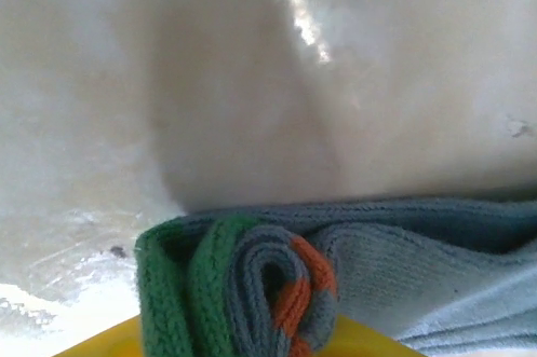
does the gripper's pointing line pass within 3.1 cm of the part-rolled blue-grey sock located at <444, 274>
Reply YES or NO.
NO
